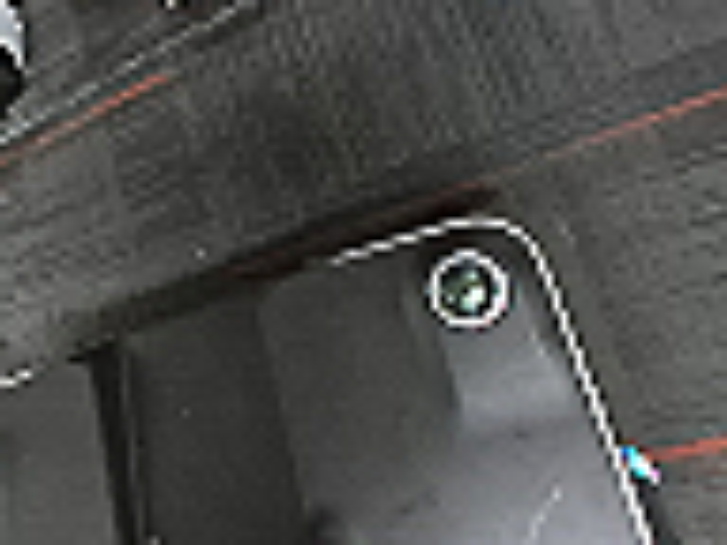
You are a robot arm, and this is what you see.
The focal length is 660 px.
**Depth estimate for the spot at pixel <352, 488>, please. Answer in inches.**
20.4 inches

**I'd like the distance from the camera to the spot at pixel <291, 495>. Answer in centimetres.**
56.5 centimetres

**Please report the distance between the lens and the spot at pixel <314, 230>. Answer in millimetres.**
845 millimetres

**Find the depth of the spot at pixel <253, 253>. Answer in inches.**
34.2 inches

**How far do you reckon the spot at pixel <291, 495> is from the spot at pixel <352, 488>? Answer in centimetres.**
7.4 centimetres

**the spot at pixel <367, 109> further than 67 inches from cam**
nope

